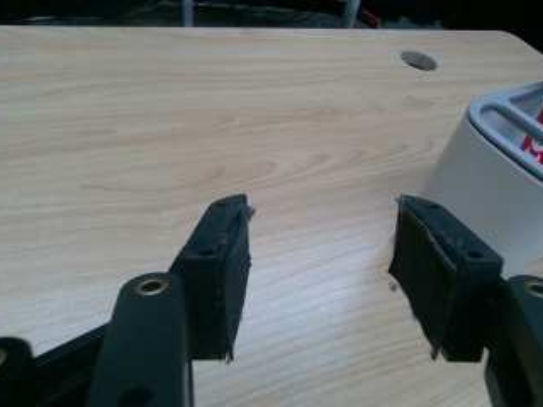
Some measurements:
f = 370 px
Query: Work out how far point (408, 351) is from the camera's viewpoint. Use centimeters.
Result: 21.6 cm
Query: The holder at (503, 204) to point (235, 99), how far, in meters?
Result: 0.252 m
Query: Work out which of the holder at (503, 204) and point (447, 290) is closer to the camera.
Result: point (447, 290)
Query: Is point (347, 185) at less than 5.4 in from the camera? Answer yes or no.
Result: no
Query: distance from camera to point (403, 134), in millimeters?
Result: 357 mm
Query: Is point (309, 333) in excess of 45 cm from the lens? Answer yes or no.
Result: no
